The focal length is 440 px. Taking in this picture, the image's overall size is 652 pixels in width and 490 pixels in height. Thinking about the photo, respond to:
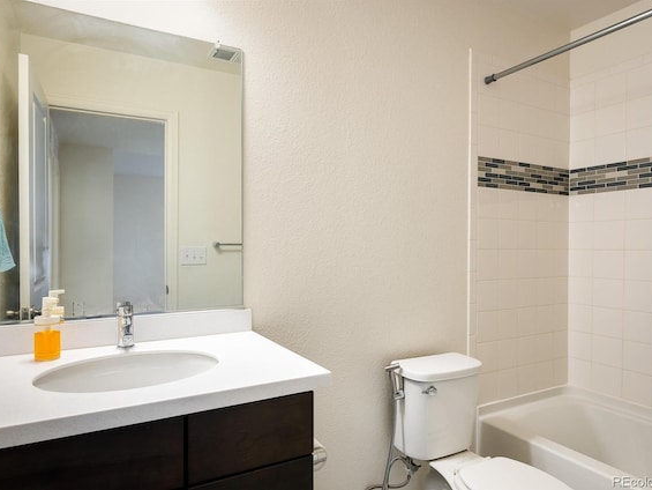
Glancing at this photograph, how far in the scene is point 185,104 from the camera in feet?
4.74

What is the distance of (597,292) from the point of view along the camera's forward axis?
233cm

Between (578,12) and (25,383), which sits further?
(578,12)

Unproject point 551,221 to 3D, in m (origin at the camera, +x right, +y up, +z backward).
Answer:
(1.21, 0.13, -2.38)

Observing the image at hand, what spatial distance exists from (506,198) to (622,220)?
1.99ft

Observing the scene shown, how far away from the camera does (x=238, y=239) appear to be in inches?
59.6

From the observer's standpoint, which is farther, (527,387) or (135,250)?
(527,387)

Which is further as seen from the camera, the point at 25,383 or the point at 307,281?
the point at 307,281

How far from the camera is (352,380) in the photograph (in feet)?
5.75

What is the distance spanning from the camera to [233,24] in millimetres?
1504

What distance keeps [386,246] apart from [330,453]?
847 mm

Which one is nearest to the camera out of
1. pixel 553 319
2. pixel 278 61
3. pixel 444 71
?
pixel 278 61

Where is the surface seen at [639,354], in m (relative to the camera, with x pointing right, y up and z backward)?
(1.52, -0.53, -2.15)

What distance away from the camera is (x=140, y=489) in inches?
32.9

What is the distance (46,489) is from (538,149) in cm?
243

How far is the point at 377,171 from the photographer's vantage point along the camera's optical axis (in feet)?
5.96

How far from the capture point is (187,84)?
1451 mm

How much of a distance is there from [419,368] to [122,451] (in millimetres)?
1155

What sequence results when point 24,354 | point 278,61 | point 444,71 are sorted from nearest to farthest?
point 24,354 → point 278,61 → point 444,71

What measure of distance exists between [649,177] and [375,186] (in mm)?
1393

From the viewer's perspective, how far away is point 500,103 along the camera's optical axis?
7.14 feet

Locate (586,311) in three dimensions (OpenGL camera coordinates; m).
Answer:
(1.40, -0.36, -2.38)

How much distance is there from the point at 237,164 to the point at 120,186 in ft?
1.26
